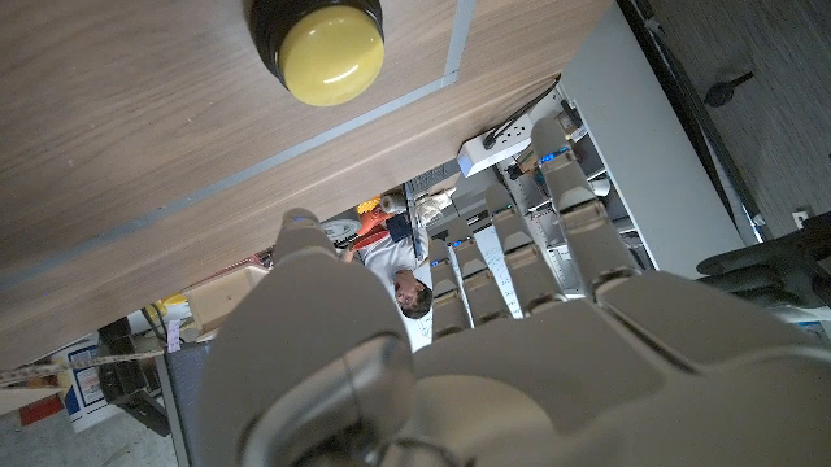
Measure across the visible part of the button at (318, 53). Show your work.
Real span ≈ 8.0 cm
Edge pixels: (259, 53), (383, 53)
Span in the image = 383 − 259 = 124 px
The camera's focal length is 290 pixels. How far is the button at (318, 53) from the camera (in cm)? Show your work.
Depth = focal length × real span ÷ span in the image = 290 × 8.0 ÷ 124 = 18.7 cm
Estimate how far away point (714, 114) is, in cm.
126.9
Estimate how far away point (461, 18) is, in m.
0.254
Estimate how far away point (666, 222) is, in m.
1.385
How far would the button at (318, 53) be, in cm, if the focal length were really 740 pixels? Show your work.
Depth = focal length × real span ÷ span in the image = 740 × 8.0 ÷ 124 = 47.7 cm
